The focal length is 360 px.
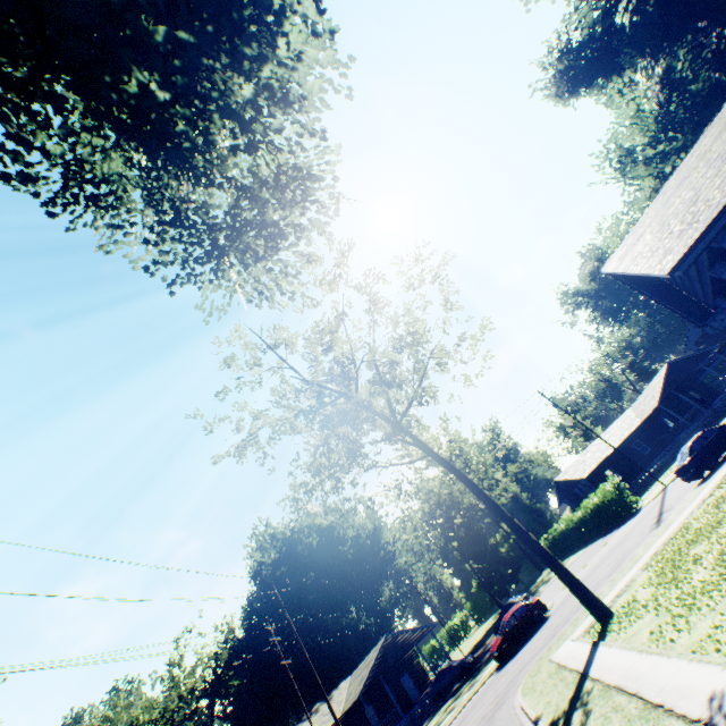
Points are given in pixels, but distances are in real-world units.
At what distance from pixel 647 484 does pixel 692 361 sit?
15267mm

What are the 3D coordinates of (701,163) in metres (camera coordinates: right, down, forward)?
(6.06, -3.56, 6.50)

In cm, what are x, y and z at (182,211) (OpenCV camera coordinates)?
(-741, -620, 1486)

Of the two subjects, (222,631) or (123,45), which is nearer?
(123,45)

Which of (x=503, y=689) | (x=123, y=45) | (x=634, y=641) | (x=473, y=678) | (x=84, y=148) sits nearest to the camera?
(x=634, y=641)

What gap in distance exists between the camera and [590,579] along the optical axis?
2298 cm

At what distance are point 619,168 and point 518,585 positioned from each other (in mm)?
81104

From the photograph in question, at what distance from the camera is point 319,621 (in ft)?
161

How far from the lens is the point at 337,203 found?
24.1 metres

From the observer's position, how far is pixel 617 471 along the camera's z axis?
135 feet

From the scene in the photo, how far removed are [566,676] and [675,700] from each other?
7.04 m

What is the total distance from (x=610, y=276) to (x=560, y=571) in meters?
12.5

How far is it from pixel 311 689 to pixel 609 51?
210ft

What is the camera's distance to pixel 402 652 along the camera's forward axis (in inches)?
1401

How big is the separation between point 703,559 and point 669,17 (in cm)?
2072

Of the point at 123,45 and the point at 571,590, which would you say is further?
the point at 571,590

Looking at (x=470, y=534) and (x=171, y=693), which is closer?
(x=171, y=693)

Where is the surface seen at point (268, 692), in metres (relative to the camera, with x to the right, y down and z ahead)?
(-11.51, 40.03, 44.09)

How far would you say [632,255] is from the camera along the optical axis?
278 inches

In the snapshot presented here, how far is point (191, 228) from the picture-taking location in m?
14.1

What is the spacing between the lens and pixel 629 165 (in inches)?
738

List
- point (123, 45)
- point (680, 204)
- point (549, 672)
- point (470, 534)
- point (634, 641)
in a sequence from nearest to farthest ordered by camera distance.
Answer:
1. point (680, 204)
2. point (634, 641)
3. point (123, 45)
4. point (549, 672)
5. point (470, 534)

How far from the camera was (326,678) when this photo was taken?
161 feet
